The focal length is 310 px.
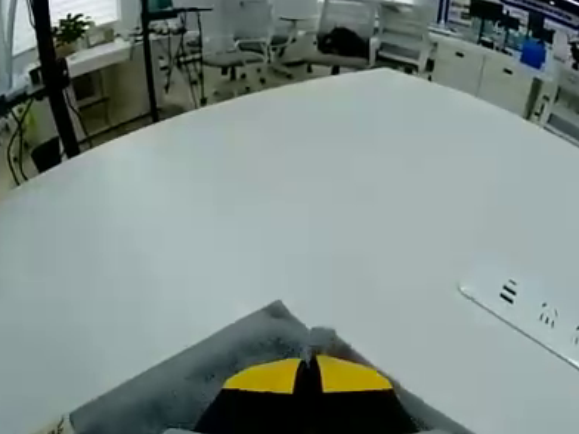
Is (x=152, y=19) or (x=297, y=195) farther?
(x=152, y=19)

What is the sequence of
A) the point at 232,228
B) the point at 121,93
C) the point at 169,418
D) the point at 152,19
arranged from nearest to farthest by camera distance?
the point at 169,418 < the point at 232,228 < the point at 152,19 < the point at 121,93

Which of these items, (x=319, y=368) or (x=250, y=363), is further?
(x=250, y=363)

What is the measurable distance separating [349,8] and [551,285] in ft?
8.73

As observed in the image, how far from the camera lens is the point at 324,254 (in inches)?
9.19

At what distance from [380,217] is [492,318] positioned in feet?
0.43

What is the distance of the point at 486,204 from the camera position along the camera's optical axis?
28.7 cm

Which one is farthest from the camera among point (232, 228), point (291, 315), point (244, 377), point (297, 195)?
point (297, 195)

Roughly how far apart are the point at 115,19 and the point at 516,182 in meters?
4.44

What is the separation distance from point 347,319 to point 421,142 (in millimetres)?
303

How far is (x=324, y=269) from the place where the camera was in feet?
0.73

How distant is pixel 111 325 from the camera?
17.7cm

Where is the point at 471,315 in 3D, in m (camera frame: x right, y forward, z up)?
(0.128, 0.185, -0.069)

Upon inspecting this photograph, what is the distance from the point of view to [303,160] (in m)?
0.34

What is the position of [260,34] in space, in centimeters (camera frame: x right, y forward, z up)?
(-29.4, 269.7, 179.5)

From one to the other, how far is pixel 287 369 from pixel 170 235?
18.2 cm

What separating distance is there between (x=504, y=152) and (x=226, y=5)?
465.2cm

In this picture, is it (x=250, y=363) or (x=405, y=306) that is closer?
(x=250, y=363)

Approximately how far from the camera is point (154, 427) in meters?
0.13

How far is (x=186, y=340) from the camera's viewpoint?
0.571 feet

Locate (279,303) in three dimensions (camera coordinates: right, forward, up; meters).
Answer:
(-0.006, 0.198, -0.056)

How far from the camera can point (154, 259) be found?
0.740 ft

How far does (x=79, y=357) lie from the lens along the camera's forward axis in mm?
154
